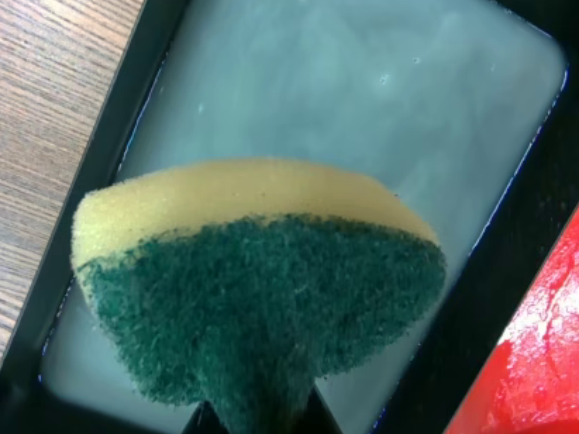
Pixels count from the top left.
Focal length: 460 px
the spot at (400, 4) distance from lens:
205 mm
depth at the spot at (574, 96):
215 mm
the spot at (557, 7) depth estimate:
198 mm
